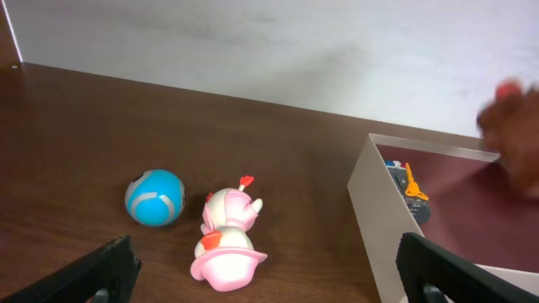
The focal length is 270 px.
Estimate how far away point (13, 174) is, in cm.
32.6
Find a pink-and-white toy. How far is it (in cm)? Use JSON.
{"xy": [227, 260], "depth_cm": 22.8}
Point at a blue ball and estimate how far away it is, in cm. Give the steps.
Pixel: (156, 190)
Opposite edges: (125, 197), (184, 197)
Apparent span = 184 - 125 = 59 px
Actual span ~ 5.6 cm
Depth = focal length * actual span / apparent span = 270 * 5.6 / 59 = 25.6 cm
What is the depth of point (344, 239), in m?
0.325
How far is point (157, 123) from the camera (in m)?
0.475
